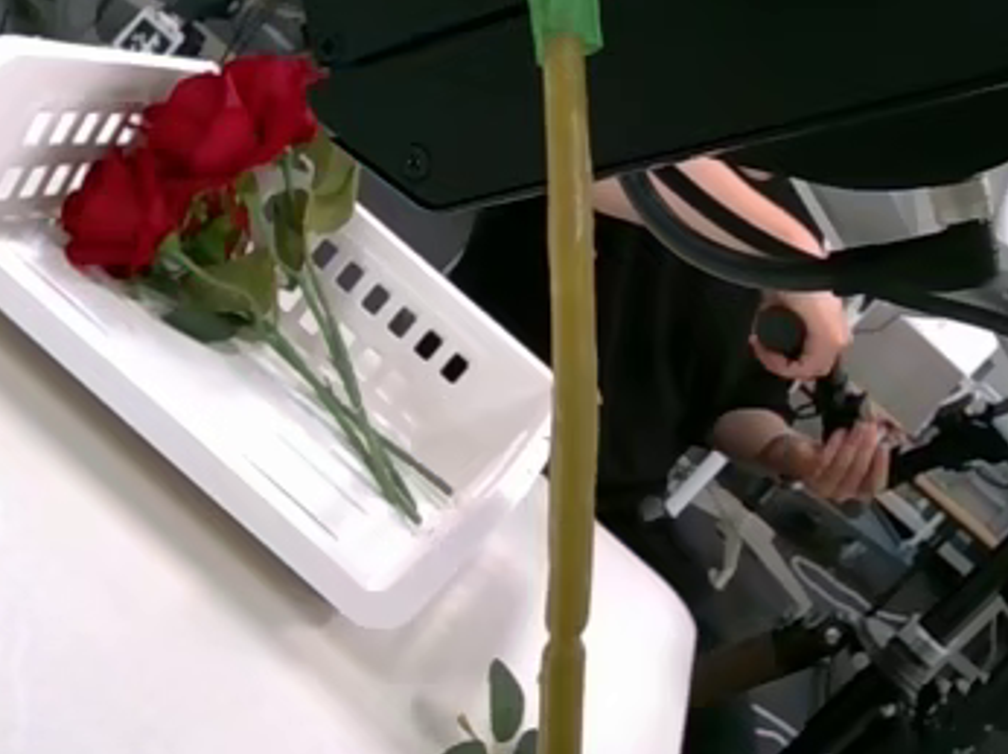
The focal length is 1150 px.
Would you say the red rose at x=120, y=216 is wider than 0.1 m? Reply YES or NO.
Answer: NO
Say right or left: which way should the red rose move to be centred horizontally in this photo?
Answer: right
